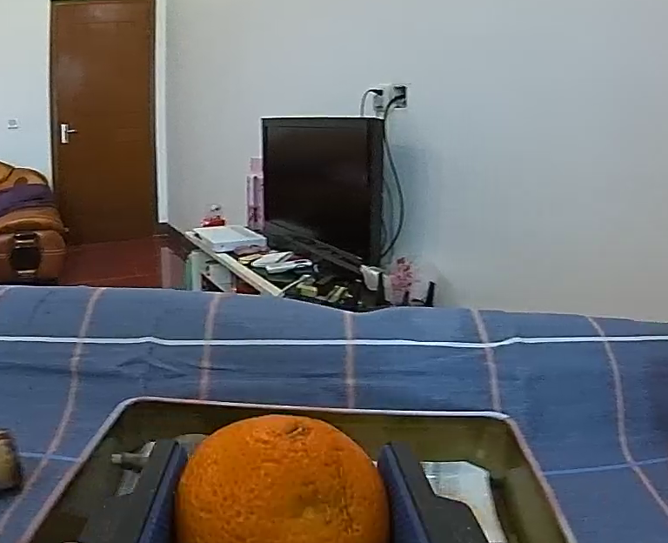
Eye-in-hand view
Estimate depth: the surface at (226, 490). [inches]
3.5 in
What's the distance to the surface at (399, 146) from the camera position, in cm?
166.9 cm
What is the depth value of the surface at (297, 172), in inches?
76.1 in
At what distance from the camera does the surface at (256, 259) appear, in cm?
197.4 cm
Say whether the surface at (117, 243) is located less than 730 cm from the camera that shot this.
yes
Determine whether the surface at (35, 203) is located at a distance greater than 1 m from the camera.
yes
